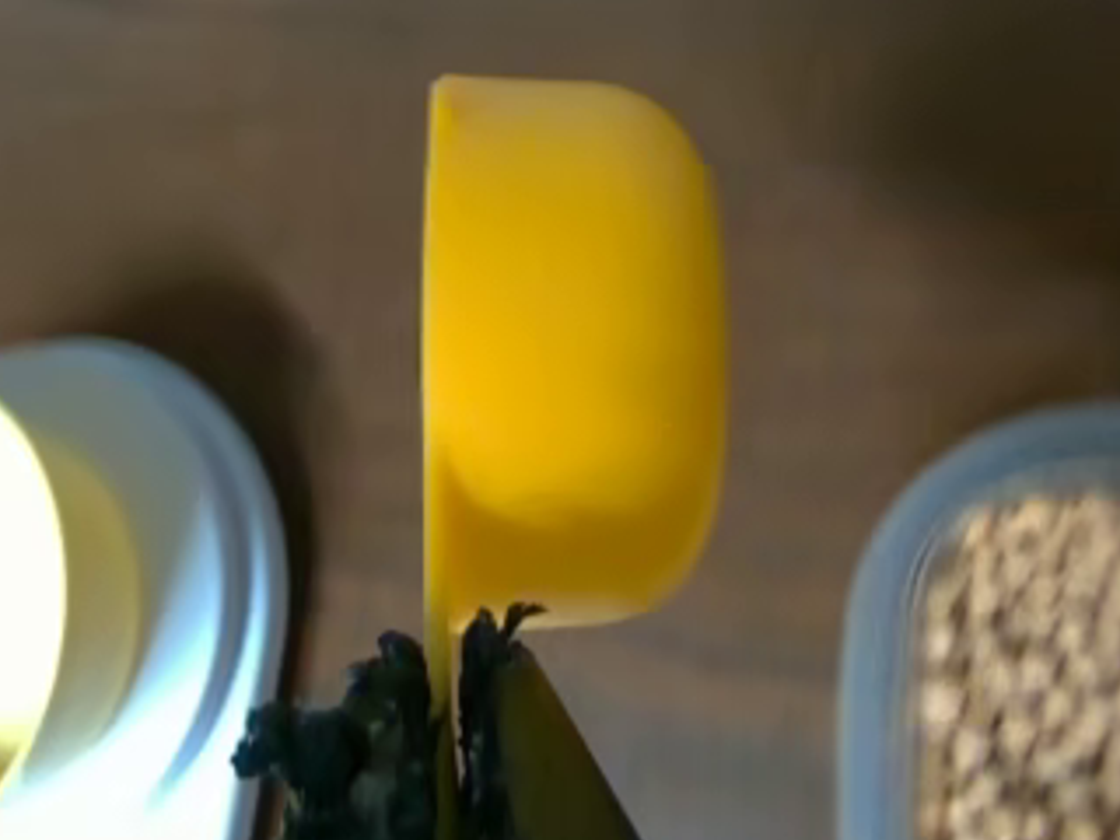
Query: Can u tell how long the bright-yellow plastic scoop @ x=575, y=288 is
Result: Around 5.3 centimeters.
